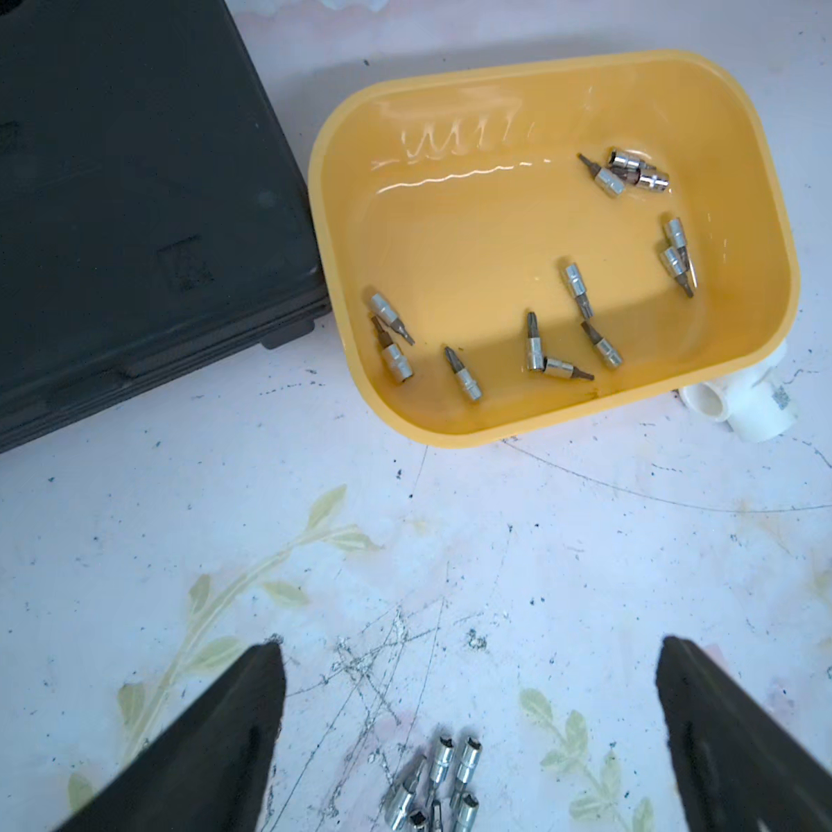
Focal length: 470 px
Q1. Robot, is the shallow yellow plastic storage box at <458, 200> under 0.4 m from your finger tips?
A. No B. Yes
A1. B

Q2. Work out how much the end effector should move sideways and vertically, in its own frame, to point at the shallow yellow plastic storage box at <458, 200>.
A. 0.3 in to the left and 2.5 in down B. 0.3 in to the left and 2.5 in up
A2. B

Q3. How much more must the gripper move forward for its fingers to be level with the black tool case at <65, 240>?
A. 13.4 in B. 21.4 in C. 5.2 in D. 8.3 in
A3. C

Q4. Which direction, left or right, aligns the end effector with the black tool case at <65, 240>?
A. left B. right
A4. A

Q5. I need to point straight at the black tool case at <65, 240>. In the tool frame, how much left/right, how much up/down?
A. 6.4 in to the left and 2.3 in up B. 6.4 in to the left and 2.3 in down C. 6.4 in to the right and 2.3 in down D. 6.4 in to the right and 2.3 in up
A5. A

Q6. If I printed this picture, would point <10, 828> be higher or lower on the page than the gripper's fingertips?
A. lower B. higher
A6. A

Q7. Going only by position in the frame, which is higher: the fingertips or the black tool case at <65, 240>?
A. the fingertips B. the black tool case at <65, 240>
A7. B

